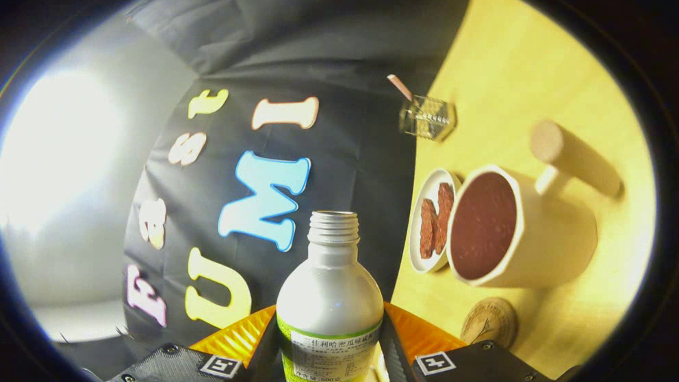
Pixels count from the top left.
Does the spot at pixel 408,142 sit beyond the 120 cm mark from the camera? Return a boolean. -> false
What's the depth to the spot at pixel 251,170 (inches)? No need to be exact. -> Looks like 28 in.
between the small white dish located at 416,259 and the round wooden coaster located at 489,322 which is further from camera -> It would be the small white dish.
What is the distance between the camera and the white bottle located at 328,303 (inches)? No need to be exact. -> It's roughly 4 in from the lens.
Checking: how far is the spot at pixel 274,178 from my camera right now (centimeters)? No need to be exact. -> Somewhere near 70 cm.
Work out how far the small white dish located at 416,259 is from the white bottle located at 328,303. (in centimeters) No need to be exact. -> I get 33 cm.
